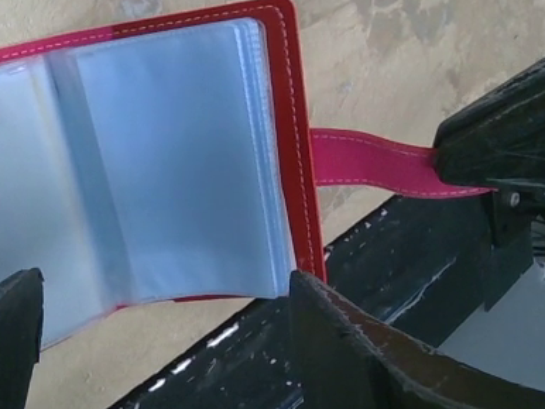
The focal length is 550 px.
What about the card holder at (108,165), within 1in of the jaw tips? no
